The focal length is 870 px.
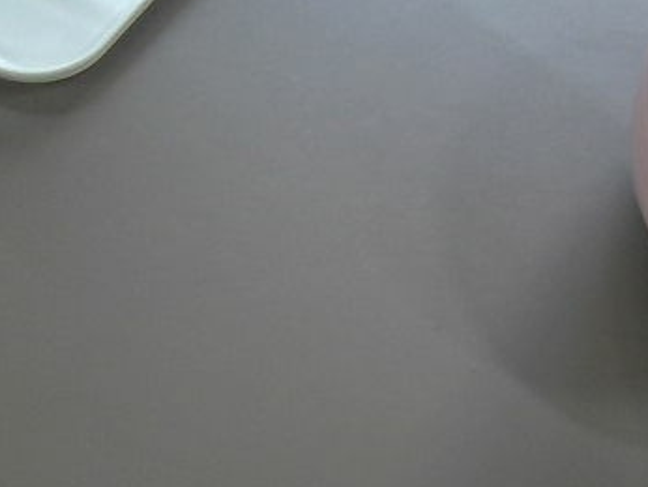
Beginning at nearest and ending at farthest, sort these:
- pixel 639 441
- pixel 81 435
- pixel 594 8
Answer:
pixel 81 435 < pixel 639 441 < pixel 594 8

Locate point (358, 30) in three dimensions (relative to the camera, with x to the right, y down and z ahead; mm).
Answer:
(17, -100, 421)

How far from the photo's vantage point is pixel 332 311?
37.0 centimetres

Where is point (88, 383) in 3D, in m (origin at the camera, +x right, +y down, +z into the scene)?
(-0.091, 0.055, 0.348)

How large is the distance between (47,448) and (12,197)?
4.08 inches

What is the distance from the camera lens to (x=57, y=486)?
0.333 meters

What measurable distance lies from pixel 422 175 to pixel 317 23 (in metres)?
0.088

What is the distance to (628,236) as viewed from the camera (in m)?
0.401

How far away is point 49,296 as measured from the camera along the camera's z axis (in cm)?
35.8

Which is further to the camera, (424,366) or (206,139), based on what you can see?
(206,139)

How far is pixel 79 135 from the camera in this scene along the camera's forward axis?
384mm

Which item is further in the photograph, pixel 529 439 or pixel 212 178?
pixel 212 178

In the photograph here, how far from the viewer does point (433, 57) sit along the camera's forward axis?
0.421m

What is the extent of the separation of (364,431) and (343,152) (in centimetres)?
12.6

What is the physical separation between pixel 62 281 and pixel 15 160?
56 mm

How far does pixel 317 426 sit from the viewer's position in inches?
13.84

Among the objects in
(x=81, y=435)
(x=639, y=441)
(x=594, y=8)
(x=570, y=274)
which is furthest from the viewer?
(x=594, y=8)

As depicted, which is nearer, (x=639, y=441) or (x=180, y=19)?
(x=639, y=441)

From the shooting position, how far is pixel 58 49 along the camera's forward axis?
39.3 centimetres

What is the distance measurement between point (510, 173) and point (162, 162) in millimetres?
157

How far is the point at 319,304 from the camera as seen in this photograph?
1.216 feet

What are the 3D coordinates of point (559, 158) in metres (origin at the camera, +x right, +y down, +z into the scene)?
(0.112, -0.041, 0.411)
